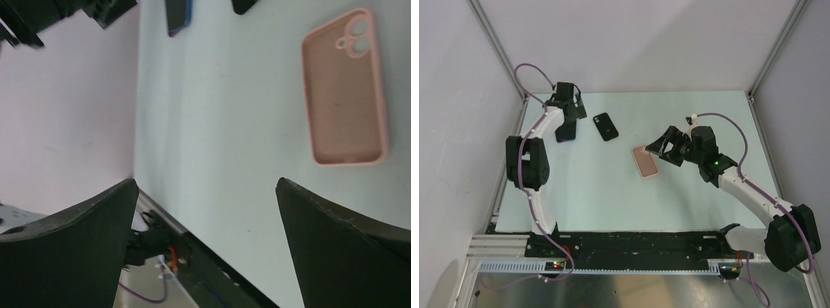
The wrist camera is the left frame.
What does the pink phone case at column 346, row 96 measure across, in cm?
approx. 7.8 cm
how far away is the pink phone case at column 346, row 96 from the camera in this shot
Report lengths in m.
approx. 0.259 m
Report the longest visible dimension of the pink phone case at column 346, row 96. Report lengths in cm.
approx. 15.2 cm
